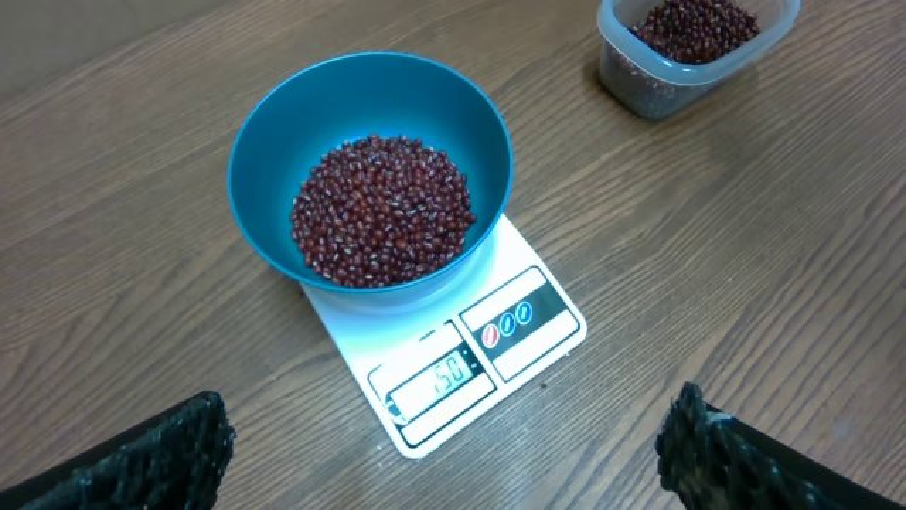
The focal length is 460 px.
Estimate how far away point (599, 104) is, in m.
0.420
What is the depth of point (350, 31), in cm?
45.6
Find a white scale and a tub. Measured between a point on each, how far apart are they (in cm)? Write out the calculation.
White scale: at (467, 353), depth ≈ 30.9 cm
Tub: at (685, 51), depth ≈ 41.4 cm
Difference in the image plane ≈ 32.1 cm
Depth difference = 41.4 - 30.9 = 10.5 cm
Distance = sqrt(difference in the image plane^2 + depth difference^2) = sqrt(32.1^2 + 10.5^2) = 33.8 cm
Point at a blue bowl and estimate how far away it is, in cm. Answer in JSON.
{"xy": [371, 179], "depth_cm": 31.3}
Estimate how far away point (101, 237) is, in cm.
36.2
